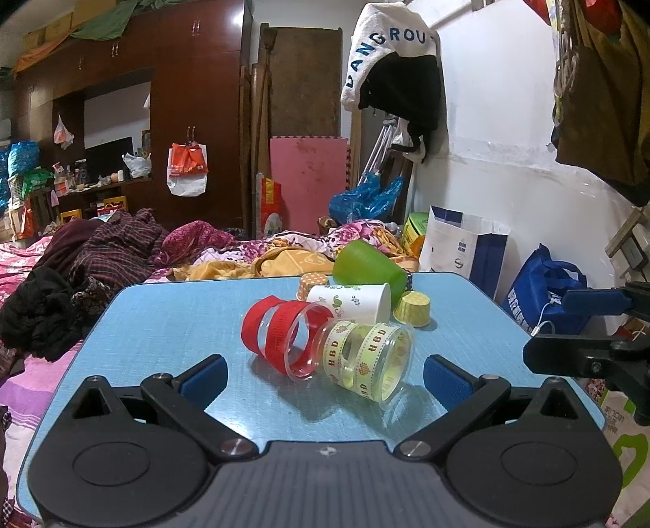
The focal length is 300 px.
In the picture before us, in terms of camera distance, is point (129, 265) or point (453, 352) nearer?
point (453, 352)

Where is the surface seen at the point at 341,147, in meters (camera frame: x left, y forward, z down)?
(-0.155, 2.515, -1.285)

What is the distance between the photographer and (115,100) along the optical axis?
1965mm

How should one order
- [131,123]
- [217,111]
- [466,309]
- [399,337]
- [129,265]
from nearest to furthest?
1. [399,337]
2. [466,309]
3. [129,265]
4. [217,111]
5. [131,123]

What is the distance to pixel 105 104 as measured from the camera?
1953 millimetres

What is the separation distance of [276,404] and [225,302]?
0.608 ft

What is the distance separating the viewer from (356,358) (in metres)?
0.228

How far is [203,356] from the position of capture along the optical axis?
29.1cm

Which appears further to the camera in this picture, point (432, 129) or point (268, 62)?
point (268, 62)

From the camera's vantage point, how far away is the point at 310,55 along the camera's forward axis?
2135mm

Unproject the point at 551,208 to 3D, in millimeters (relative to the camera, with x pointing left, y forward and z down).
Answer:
(-618, 632, -222)

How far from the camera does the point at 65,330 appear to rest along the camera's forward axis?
0.658 meters

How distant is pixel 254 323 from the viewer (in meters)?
0.267

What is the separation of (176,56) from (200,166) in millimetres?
990

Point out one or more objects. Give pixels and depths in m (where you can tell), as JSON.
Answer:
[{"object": "blue table", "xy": [171, 321], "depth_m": 0.342}, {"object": "clear cup", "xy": [368, 360]}, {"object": "dark wardrobe", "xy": [195, 106], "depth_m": 1.834}]

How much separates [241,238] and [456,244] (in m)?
1.699

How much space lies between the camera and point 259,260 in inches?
41.78

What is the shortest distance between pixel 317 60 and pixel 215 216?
1707mm
